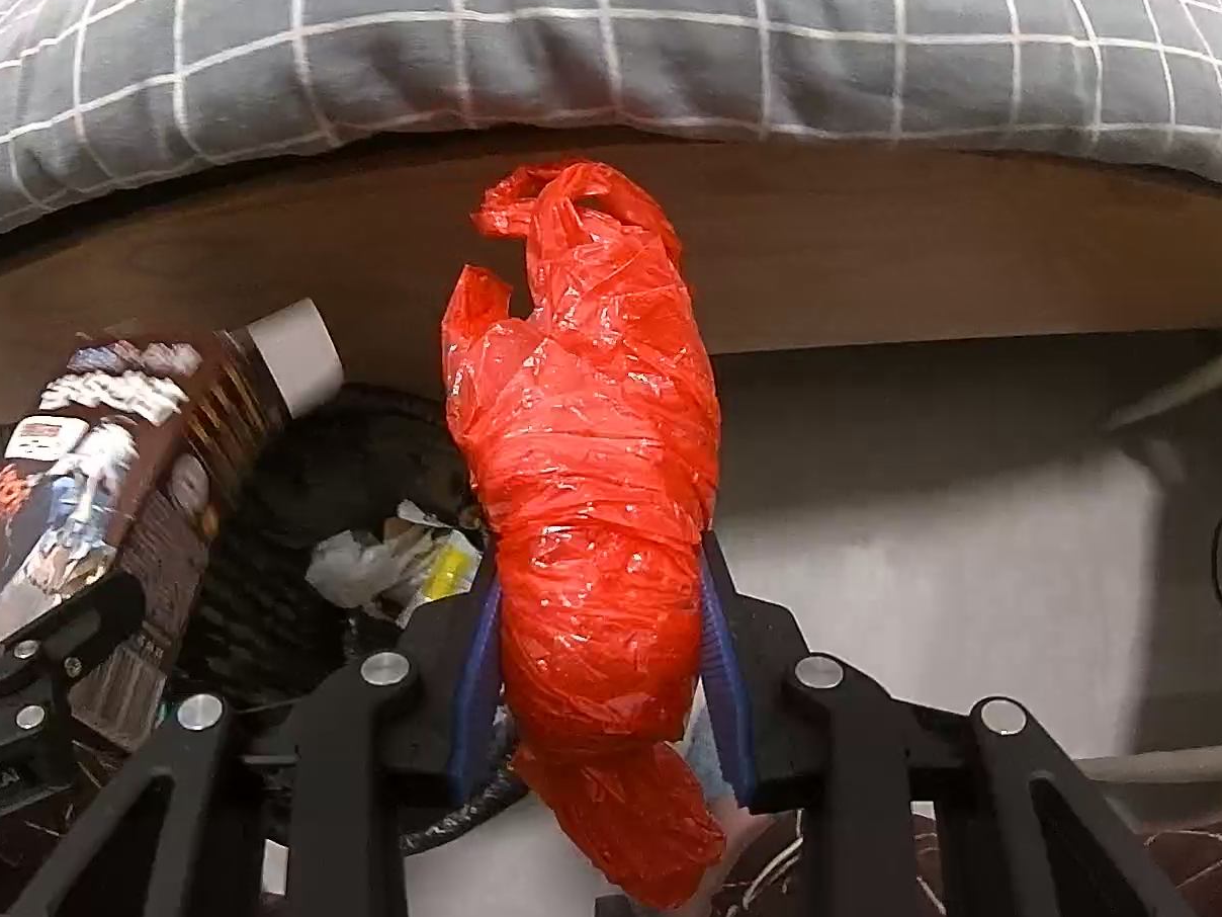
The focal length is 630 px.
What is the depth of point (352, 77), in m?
0.158
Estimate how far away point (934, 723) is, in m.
0.066
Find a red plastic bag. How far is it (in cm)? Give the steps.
Location: (584, 419)
Endpoints: (497, 556), (709, 514)
Size in the image = √((709 − 497)² + (556 − 514)²) = 216 px
Physical size ≈ 3.9 cm
Depth = focal length × physical size ÷ size in the image = 630 × 3.9 ÷ 216 = 11.4 cm
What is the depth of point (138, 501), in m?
0.141
